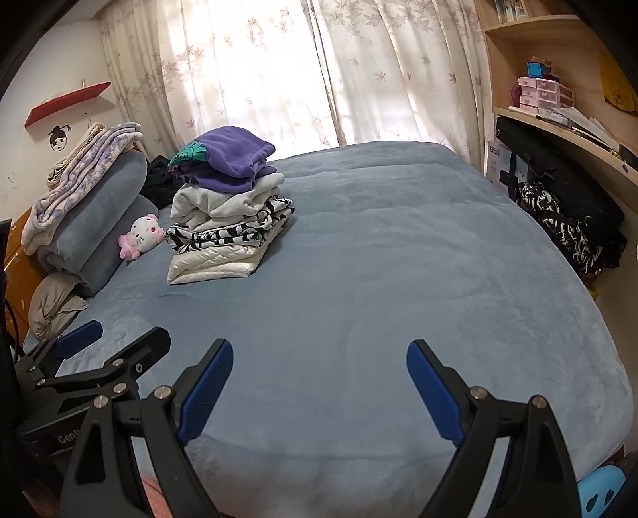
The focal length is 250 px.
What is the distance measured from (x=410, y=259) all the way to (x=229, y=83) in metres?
1.431

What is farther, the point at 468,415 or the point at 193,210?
the point at 193,210

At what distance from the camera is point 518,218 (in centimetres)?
51.2

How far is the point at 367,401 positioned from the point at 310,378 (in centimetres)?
9.3

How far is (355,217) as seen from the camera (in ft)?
2.177

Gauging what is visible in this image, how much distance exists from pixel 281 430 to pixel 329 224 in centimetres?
52.0

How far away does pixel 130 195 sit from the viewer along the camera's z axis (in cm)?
81.6

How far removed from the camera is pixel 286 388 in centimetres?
33.5

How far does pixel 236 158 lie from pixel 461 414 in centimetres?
63.5

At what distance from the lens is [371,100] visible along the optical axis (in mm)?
1069

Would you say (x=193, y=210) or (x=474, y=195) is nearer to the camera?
(x=193, y=210)

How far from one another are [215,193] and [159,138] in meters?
1.397

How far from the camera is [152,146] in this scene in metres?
1.270

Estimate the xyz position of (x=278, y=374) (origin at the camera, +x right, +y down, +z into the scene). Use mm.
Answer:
(-64, 156, 354)

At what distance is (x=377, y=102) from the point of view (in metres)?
1.069

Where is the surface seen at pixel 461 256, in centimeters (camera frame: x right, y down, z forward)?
(30.6, -4.0, 46.7)

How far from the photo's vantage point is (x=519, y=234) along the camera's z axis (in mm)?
466

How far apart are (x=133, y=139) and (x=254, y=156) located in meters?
0.719

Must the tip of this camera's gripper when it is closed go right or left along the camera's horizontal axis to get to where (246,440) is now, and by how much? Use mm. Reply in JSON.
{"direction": "left", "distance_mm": 105}

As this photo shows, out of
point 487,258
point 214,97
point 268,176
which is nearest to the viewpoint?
point 487,258

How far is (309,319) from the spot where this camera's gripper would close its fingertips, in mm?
303

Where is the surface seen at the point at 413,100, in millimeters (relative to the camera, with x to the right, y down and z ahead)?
(514, -961, 1024)

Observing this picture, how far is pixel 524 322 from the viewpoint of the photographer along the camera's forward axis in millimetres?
305

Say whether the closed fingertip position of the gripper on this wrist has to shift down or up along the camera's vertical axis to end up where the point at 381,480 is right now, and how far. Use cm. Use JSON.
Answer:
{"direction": "down", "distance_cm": 21.1}

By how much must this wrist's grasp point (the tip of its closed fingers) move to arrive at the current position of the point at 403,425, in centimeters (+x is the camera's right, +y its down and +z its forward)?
(10.7, 15.9, 12.9)

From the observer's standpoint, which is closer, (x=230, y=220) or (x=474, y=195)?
(x=230, y=220)

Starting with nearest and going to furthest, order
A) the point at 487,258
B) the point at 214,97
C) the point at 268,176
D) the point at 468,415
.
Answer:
1. the point at 468,415
2. the point at 487,258
3. the point at 268,176
4. the point at 214,97
